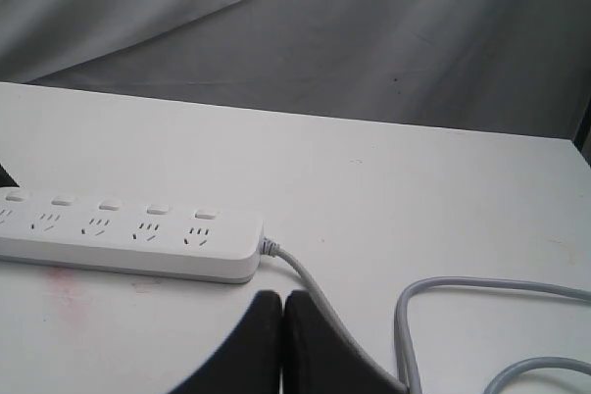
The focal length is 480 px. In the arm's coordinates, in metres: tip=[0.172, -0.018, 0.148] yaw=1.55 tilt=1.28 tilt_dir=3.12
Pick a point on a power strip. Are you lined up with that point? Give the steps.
Power strip: at (43, 227)
Going straight down, the gripper lands: below the picture
Offset right in the picture ~ -0.186 m
Offset up in the picture ~ 0.235 m
Picture right, in the arm's axes = (cos(yaw), sin(yaw)) = (cos(1.55), sin(1.55)) = (0.021, 1.000)
Picture up, in the arm's axes = (-sin(yaw), cos(yaw)) = (-1.000, 0.021)
Move = offset right * picture right + offset up * picture up = -0.186 * (0.021, 1.000) + 0.235 * (-1.000, 0.021) = (-0.239, -0.181) m
Goal = tip + move = (0.172, -0.018) + (-0.239, -0.181) = (-0.067, -0.199) m
Distance to move = sqrt((-0.239)**2 + (-0.181)**2) = 0.300 m
Lined up (within 0.02 m)? 0.300 >= 0.02, so no
